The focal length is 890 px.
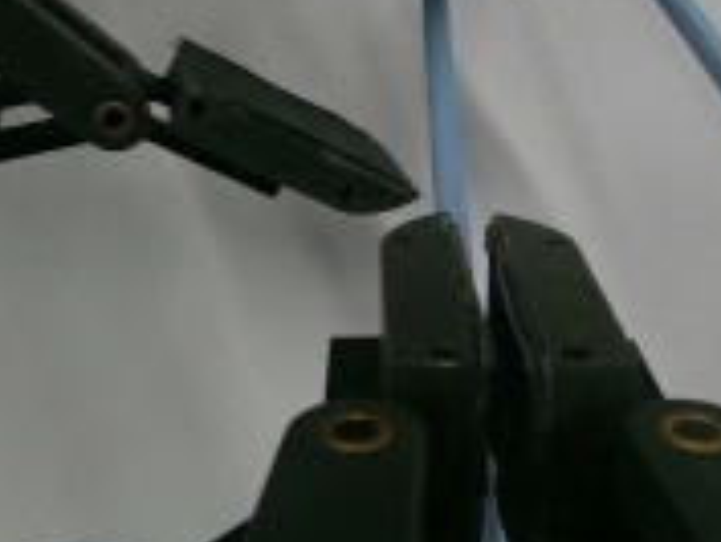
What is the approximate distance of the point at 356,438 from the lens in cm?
6.8

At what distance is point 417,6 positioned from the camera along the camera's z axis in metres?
0.191

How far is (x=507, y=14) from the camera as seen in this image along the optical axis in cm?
18.6

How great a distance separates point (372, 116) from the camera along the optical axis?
0.605ft

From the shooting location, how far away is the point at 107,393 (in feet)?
0.575

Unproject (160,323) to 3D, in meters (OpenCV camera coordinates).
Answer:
(-0.039, 0.010, 0.178)

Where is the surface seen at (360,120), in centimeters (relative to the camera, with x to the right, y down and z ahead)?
(0.0, -3.2, 18.5)

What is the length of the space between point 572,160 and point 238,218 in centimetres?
6.8

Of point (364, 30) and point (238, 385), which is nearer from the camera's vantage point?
point (238, 385)

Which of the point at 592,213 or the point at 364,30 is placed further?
the point at 364,30

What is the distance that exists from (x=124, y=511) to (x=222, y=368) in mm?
31

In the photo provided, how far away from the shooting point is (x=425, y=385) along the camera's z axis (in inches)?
2.94

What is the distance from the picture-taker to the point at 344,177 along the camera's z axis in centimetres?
14.3

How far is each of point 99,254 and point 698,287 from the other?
0.119 m

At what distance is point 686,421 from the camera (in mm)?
67

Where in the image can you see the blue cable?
(441,95)

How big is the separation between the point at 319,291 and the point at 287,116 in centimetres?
4.6
